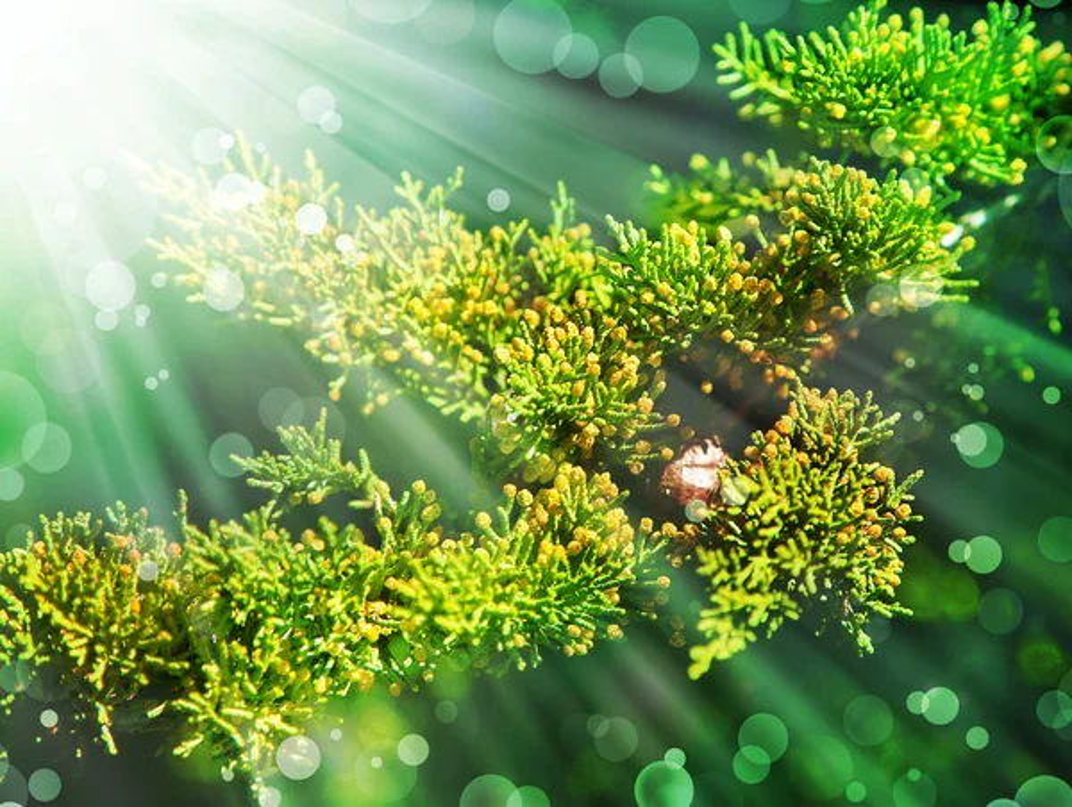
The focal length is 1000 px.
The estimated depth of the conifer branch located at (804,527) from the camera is 22.4 centimeters.
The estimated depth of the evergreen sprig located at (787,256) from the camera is 23.7 centimeters.
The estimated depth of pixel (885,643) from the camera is 24.9 centimeters.
